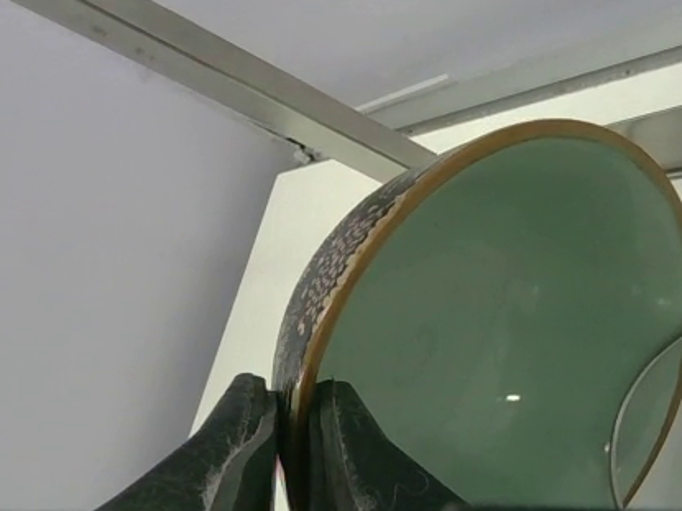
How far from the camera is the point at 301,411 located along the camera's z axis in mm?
123

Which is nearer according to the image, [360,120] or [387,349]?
[387,349]

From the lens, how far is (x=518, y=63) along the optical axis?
395 mm

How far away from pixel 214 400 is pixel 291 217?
0.15 m

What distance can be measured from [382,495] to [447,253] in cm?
9.6

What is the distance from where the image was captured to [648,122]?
207 millimetres

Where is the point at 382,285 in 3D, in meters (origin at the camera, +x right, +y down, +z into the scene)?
(0.009, 0.007, 0.165)

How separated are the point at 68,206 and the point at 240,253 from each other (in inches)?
5.88

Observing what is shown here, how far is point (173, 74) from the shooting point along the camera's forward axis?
8.07 inches

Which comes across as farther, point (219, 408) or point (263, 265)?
point (263, 265)

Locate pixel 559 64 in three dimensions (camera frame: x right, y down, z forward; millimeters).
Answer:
(108, -94, 366)

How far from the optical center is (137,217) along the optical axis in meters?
0.57

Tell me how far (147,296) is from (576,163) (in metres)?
0.47

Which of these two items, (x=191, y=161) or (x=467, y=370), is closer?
(x=467, y=370)

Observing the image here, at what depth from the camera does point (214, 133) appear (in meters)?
0.61

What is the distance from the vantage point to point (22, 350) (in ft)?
1.73

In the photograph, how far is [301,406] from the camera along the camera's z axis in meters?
0.12

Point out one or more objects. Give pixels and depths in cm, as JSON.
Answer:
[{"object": "green bowl", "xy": [503, 321], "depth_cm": 18.8}]
